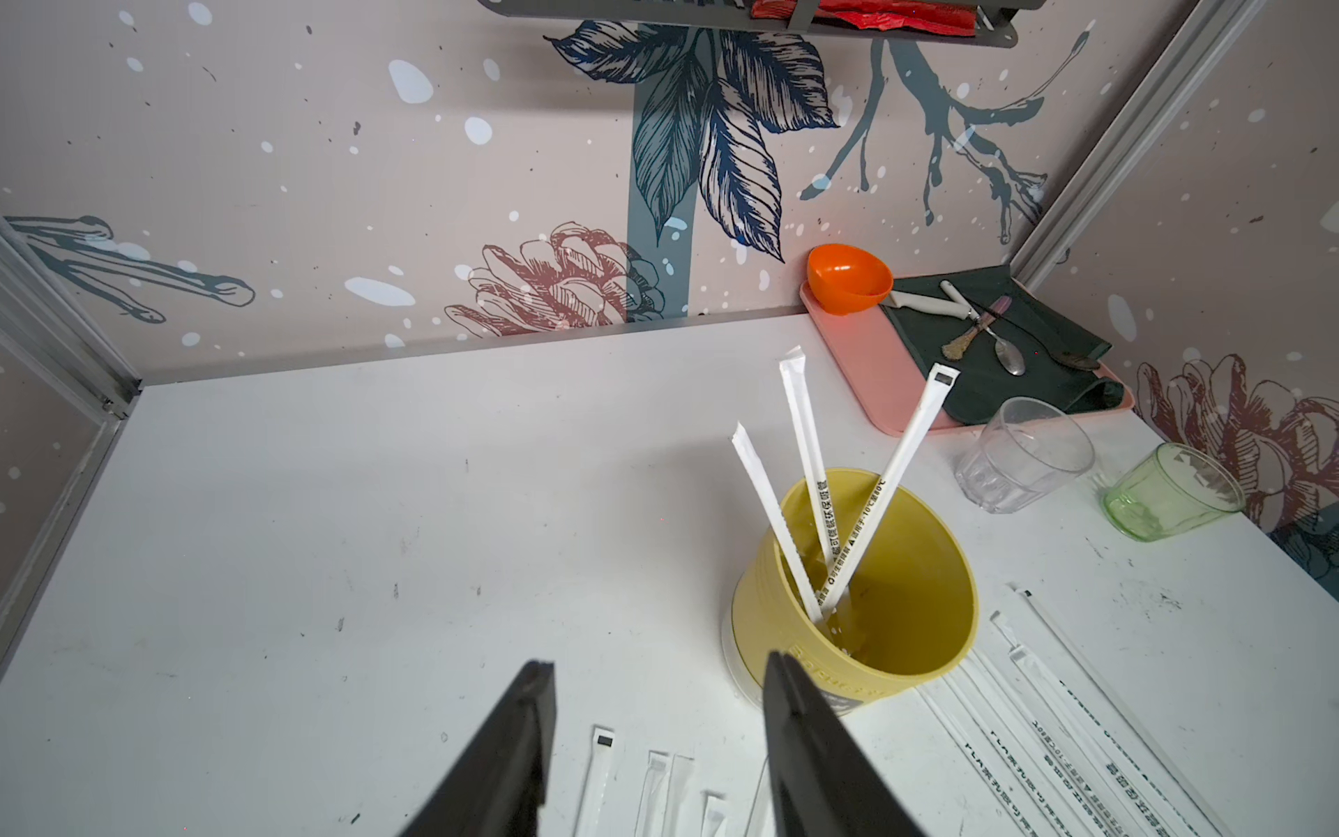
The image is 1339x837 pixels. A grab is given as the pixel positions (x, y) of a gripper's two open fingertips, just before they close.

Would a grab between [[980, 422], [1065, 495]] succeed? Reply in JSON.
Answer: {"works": true}

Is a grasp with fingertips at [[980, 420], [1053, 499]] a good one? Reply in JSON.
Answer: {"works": true}

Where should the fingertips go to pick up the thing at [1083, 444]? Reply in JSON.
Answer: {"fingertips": [[983, 419], [1070, 490]]}

